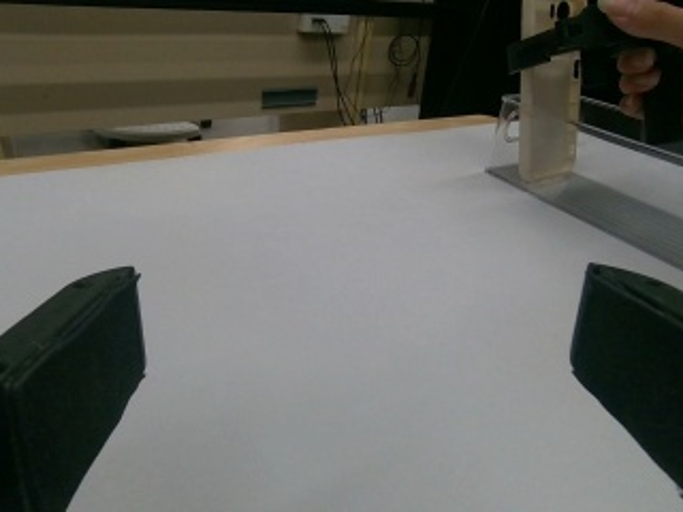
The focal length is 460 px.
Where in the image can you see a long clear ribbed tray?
(643, 218)

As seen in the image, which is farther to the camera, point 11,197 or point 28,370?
point 11,197

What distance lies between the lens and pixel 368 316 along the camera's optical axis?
259 mm

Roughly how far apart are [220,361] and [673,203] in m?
0.419

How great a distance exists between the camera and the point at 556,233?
1.226ft

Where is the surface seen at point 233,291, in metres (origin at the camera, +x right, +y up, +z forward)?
(-0.063, -0.020, 0.265)

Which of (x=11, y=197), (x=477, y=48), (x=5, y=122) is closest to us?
(x=11, y=197)

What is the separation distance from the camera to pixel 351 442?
7.42 inches

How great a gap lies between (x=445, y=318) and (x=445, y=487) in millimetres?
104

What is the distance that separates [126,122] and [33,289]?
4.224 feet

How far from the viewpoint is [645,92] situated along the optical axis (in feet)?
1.217

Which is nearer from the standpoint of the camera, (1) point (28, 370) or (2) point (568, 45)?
(1) point (28, 370)

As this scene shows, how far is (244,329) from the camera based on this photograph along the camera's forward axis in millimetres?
238

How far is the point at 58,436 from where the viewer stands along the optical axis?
63 millimetres

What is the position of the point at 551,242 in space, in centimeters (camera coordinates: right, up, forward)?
(15.8, 1.0, 36.1)

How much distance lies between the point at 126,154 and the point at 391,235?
305 mm

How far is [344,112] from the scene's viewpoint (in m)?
1.727

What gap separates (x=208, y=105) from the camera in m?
1.462
